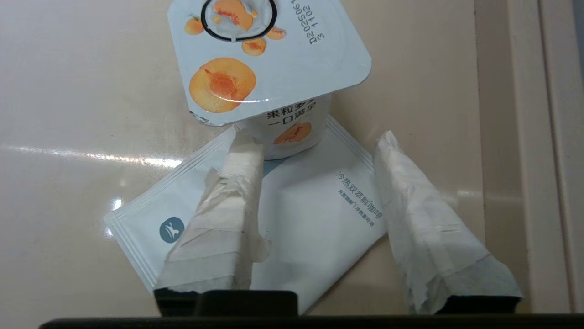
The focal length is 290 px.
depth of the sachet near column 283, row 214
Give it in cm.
Approximately 14.6 centimetres.
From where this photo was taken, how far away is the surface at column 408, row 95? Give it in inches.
Approximately 6.6 inches.
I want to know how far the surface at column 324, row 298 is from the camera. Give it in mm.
Approximately 142 millimetres.
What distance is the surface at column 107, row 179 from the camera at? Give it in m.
Approximately 0.161 metres.
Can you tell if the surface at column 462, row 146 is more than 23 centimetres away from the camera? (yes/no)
No.
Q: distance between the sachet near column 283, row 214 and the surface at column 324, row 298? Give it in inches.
Approximately 1.7 inches.
